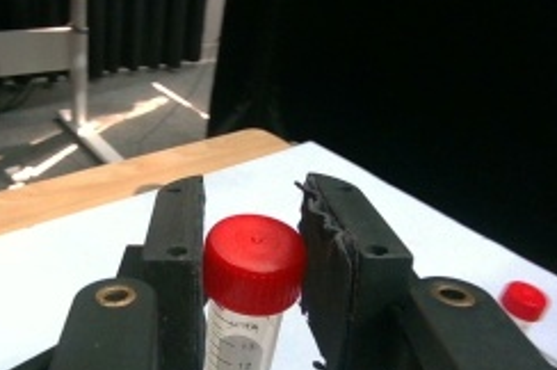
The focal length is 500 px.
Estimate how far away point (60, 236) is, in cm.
44.2
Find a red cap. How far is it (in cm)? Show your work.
Location: (252, 245)
Edge pixels: (254, 215), (254, 314)
Span in pixels = 314 - 215 = 99 px
Actual span ≈ 1.9 cm
Distance = focal length * actual span / span in pixels = 500 * 1.9 / 99 = 9.6 cm
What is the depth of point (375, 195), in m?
0.583
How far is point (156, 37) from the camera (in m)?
2.485
